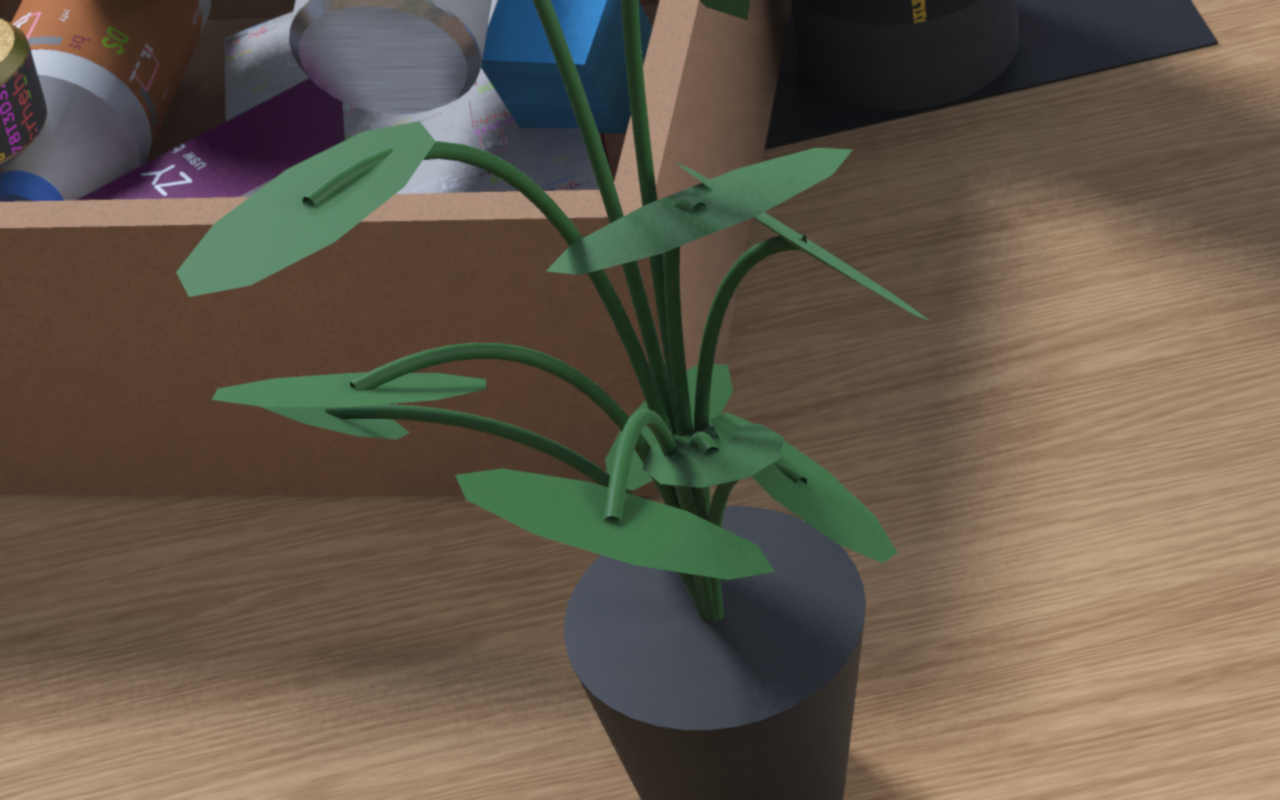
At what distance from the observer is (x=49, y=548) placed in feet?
3.004

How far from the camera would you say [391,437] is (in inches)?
27.77

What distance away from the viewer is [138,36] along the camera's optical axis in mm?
1019

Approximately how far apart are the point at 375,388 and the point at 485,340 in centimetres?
22.9

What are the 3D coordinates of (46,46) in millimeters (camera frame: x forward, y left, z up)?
(997, 223, 133)

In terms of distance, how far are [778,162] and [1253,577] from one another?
0.283 m

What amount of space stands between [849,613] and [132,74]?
1.353 feet

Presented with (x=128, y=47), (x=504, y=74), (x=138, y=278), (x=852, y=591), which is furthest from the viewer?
(x=128, y=47)

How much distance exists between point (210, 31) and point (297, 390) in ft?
1.814

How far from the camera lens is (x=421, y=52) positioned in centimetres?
89.9

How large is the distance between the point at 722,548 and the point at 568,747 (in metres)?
0.251

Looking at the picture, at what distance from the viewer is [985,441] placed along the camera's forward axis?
889 millimetres

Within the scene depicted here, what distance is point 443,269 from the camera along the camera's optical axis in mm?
834

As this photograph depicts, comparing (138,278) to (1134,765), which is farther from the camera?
(138,278)

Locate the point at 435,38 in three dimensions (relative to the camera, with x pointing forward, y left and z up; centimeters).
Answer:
(89.2, 6.9, 12.1)

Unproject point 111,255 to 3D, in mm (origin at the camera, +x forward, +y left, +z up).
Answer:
(851, 169, 46)

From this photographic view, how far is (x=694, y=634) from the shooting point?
73.8 cm

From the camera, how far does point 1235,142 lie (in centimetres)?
98.7

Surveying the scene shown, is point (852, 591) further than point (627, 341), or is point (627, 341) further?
point (852, 591)

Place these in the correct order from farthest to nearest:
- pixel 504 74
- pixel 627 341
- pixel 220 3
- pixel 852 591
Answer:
pixel 220 3 > pixel 504 74 > pixel 852 591 > pixel 627 341

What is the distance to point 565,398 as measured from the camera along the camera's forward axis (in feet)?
2.837

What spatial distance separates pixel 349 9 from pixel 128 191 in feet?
0.494

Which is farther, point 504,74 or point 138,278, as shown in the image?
point 504,74
